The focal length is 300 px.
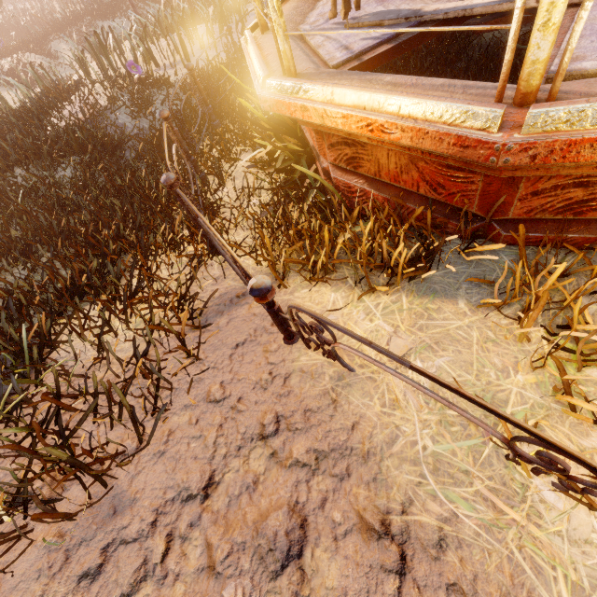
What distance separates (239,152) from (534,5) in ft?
14.7

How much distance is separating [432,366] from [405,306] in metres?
0.55

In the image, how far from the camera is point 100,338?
2.46 meters

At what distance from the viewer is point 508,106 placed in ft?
5.14

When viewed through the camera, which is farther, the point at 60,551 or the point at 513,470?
the point at 60,551

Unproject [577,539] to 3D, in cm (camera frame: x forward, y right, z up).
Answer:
(118, 110, -95)

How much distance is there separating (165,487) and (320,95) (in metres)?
2.77

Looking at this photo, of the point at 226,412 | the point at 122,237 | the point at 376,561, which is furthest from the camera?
the point at 122,237

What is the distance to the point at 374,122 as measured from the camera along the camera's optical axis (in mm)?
1904

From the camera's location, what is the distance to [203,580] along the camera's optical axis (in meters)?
1.35

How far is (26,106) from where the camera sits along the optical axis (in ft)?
22.8

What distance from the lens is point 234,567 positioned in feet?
4.47

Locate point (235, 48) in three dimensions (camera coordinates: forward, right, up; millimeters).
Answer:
(6777, -1430, 5665)

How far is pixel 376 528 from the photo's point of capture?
132cm

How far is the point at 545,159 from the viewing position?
1.43 metres

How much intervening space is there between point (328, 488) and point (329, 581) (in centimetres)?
34

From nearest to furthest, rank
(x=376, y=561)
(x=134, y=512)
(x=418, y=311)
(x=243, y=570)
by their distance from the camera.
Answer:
1. (x=376, y=561)
2. (x=243, y=570)
3. (x=134, y=512)
4. (x=418, y=311)

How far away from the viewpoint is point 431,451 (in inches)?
59.1

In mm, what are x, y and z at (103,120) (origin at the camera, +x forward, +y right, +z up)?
(6609, -4327, 3935)

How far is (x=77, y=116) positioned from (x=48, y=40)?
51.2 ft

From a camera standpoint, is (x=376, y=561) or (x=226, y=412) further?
(x=226, y=412)

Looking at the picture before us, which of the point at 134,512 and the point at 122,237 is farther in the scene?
the point at 122,237

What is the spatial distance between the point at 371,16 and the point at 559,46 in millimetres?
2021
